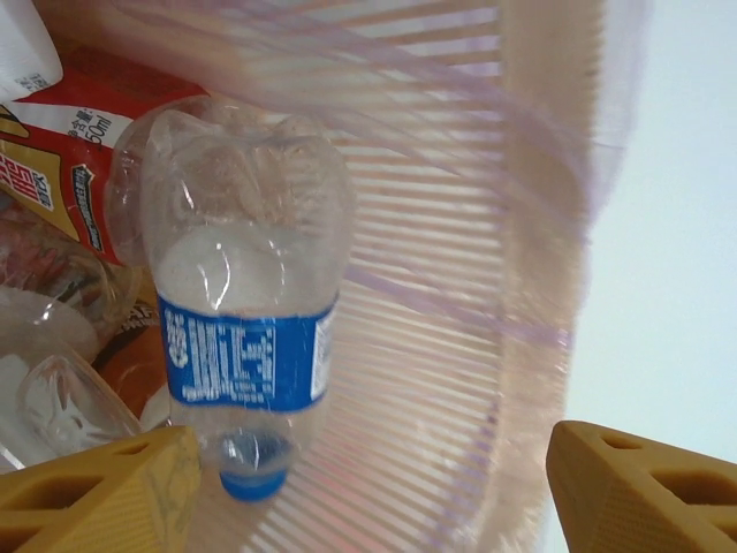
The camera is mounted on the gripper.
Operator: Drawing a vertical divider line midway between the red-labelled bottle seen at (69, 115) and the blue-labelled bottle seen at (248, 363), which side of it is the blue-labelled bottle seen at (248, 363) on, right or left?
Robot: right
Operator: Using column numbers that increase to the right, is the column of the red-labelled bottle seen at (69, 115) the smaller number compared with the blue-labelled bottle seen at (248, 363)?
Robot: yes
